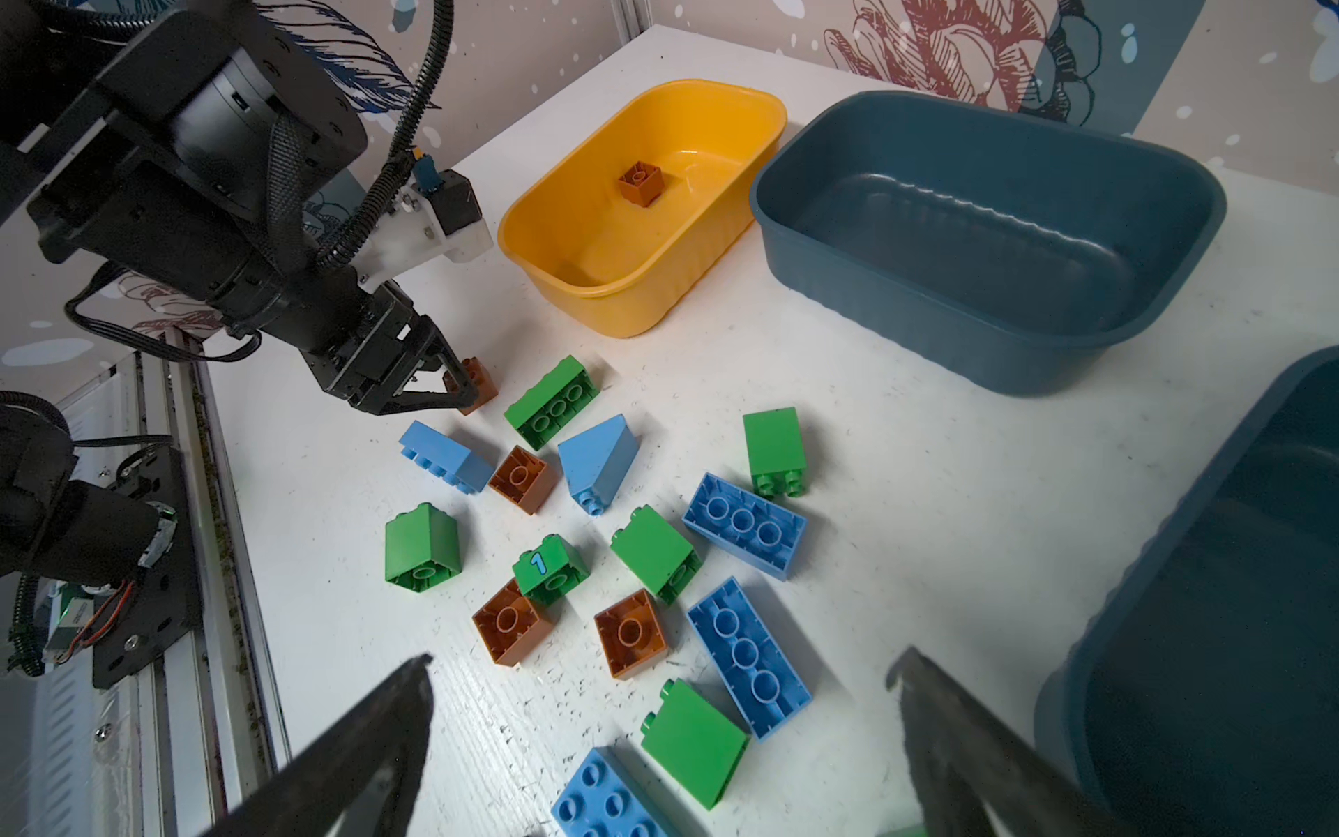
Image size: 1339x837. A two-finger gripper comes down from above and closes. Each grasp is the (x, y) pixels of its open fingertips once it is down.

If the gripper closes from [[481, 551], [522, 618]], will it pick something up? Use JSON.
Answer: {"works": false, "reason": "finger_hits_object"}

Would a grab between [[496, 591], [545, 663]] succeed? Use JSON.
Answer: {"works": true}

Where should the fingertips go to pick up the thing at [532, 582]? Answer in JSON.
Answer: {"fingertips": [[482, 664], [590, 538]]}

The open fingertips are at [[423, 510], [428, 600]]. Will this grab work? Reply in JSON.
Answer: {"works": true}

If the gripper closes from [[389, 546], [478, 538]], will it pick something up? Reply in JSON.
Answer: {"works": true}

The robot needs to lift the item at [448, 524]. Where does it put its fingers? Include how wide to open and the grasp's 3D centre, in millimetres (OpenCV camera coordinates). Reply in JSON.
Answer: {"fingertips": [[418, 603], [443, 504]], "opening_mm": 63, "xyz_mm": [-161, 90, 320]}

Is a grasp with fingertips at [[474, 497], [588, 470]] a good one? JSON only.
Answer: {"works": false, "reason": "blocked"}

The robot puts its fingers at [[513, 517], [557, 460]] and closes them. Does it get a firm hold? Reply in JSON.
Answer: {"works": true}

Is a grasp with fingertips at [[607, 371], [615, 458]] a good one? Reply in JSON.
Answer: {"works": false, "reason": "finger_hits_object"}

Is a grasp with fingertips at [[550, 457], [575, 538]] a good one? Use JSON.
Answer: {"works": false, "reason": "slips"}

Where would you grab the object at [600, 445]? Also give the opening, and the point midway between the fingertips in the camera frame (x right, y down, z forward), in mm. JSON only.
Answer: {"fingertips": [[589, 425], [608, 541]], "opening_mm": 85, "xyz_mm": [-47, 44, 318]}

